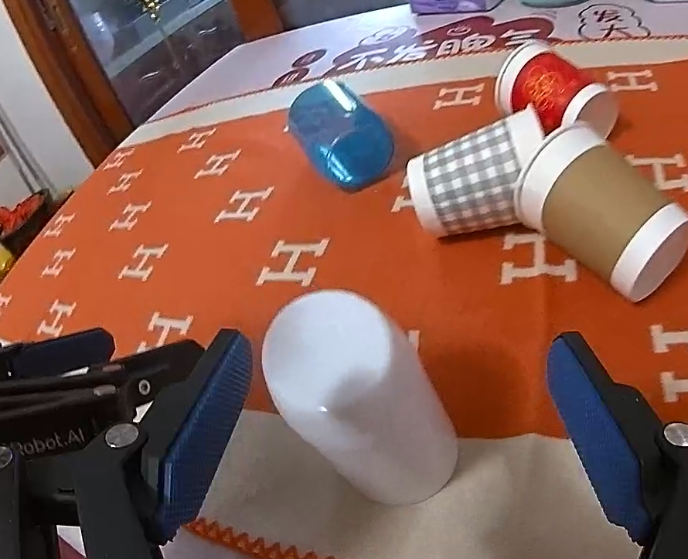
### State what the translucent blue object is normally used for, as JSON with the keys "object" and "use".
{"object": "blue cup", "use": "holding drinks"}

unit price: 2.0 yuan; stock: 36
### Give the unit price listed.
2.0 yuan

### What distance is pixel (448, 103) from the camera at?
Approx. 437 mm

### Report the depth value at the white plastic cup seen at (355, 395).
Approx. 150 mm

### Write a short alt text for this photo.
Robot gripper above cups on a table

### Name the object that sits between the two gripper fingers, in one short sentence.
It is a plain white cup, standing upside down.

